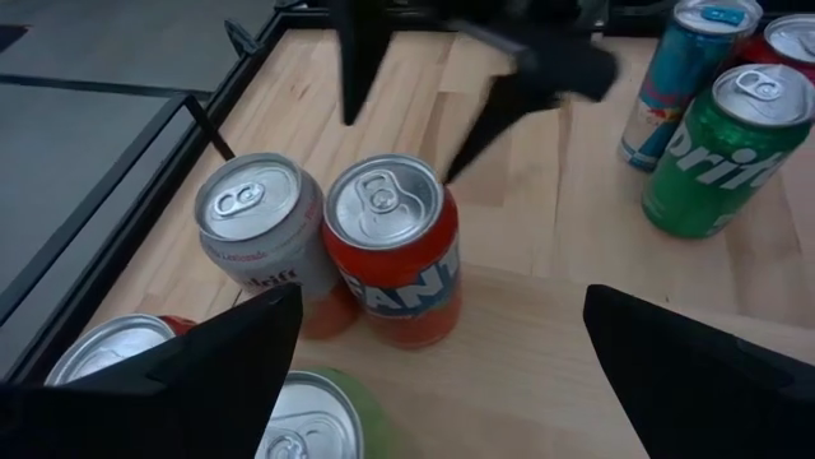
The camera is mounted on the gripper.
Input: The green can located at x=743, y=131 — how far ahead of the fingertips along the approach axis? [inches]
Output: 6 in.
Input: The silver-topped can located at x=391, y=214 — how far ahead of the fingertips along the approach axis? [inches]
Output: 3 in.
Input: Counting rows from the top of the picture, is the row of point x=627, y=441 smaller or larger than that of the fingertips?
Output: Larger.
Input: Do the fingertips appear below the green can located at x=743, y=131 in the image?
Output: Yes.
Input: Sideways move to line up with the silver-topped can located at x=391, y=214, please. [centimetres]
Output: Left 2 cm.
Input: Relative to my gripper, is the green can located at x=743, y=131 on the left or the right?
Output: Right.
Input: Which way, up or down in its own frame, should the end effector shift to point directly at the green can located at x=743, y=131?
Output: Up.
